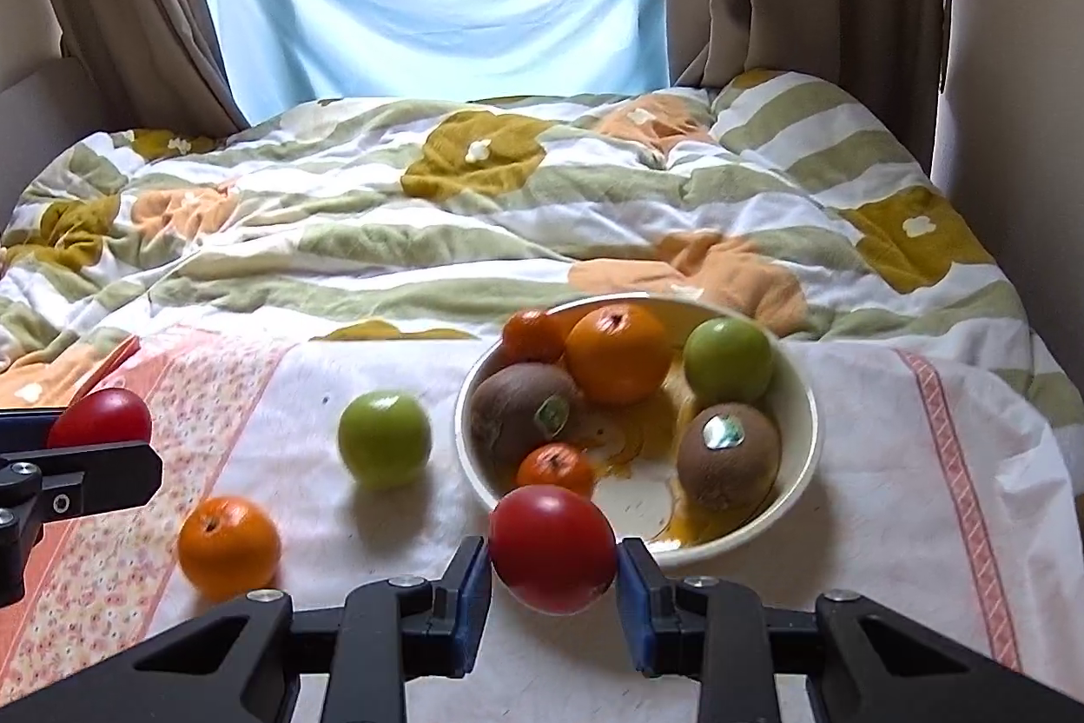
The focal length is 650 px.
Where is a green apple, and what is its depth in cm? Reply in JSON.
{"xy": [381, 435], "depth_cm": 34.4}
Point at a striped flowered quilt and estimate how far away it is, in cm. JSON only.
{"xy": [767, 196], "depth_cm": 84.1}
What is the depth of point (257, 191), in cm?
106.2
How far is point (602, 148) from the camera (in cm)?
93.7
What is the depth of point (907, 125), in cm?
120.0
